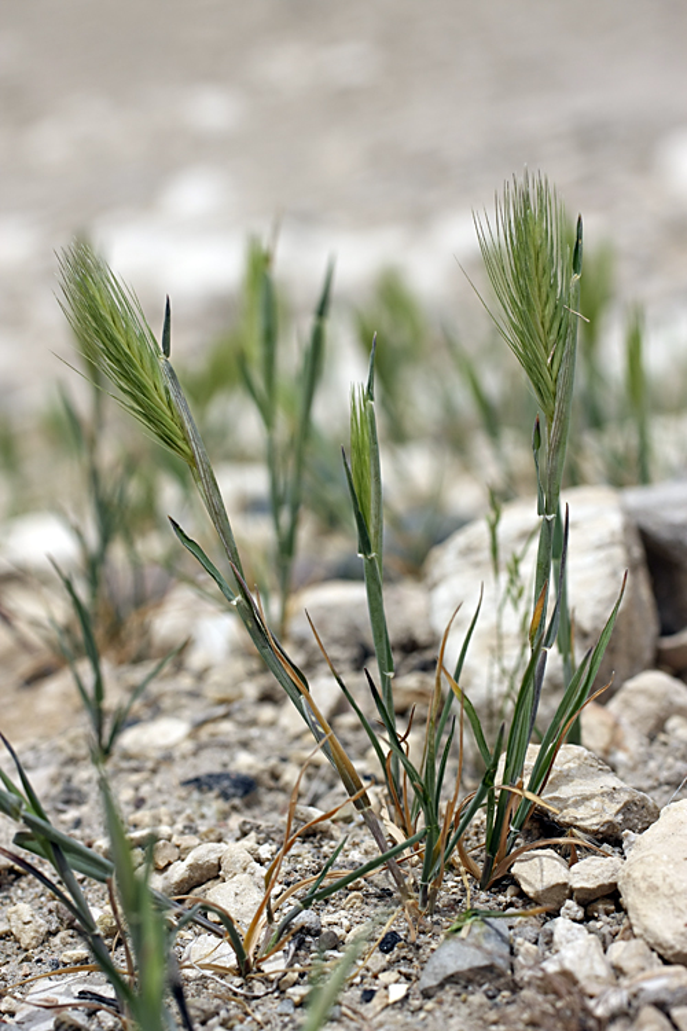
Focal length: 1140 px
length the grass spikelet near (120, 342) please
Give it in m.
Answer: 0.052
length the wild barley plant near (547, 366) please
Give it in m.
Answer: 0.153
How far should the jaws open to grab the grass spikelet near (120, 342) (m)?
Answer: 0.019
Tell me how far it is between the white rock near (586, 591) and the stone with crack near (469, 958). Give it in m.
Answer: 0.148
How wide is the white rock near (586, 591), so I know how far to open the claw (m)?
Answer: 0.070
